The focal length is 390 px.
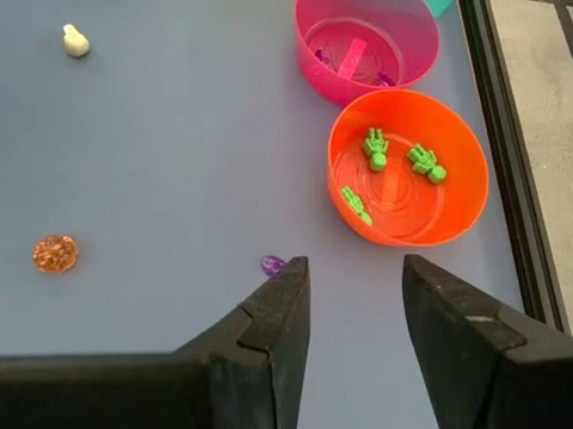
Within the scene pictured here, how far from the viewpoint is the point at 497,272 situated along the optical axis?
29.2 centimetres

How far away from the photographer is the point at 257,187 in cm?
28.6

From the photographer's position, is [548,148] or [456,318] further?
[548,148]

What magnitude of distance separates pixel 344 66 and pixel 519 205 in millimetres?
187

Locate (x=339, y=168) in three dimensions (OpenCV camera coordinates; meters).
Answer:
(0.041, -0.035, 0.295)

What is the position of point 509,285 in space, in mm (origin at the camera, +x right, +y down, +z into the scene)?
(175, 56, 290)

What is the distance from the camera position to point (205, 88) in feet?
1.003

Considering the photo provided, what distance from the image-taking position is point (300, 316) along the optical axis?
8.6cm

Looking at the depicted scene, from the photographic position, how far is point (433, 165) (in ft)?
0.979

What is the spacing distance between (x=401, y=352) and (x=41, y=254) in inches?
9.43

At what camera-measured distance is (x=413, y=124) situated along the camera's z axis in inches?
11.71

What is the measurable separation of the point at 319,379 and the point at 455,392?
193 mm

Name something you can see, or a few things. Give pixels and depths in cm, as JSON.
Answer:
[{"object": "orange bowl", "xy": [407, 167], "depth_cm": 30.6}]

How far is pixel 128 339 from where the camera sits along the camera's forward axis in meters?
0.243

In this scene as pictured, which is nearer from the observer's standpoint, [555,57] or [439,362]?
[439,362]

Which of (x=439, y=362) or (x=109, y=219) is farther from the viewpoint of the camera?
(x=109, y=219)

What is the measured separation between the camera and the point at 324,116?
313 millimetres

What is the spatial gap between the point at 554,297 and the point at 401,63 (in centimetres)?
22.8
